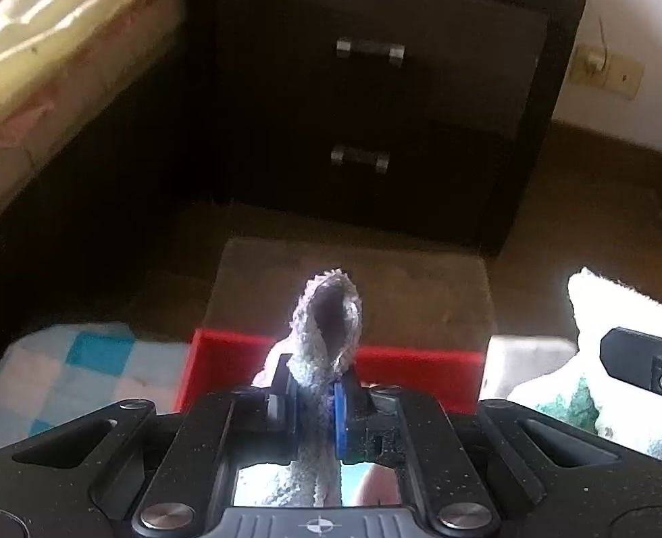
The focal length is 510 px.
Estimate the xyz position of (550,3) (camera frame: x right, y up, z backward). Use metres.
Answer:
(0.281, 0.333, -0.533)

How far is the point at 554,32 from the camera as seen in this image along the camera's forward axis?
0.56m

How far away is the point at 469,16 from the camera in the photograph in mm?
568

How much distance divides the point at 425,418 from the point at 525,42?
0.62 meters

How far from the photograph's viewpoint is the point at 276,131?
2.523ft

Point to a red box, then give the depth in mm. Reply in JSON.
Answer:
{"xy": [415, 368], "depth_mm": 332}

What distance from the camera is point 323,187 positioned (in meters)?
0.83

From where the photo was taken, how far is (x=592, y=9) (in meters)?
0.84

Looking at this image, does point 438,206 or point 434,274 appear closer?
point 434,274

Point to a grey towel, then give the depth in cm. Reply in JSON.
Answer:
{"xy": [324, 328], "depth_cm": 12.6}

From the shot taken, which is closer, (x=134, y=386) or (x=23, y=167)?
(x=134, y=386)

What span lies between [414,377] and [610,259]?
752 millimetres

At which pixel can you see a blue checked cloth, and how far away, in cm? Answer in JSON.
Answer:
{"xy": [71, 375], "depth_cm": 36.2}

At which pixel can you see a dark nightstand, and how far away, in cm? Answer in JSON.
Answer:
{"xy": [388, 84], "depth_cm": 66.7}

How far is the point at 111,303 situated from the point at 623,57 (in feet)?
3.59

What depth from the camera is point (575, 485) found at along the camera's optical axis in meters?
0.07

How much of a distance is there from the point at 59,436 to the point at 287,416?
1.81 inches

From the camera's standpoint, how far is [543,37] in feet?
1.84

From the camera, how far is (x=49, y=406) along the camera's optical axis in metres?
0.34

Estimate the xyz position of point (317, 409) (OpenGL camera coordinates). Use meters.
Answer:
(-0.003, -0.034, -0.118)

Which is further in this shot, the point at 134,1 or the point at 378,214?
the point at 378,214
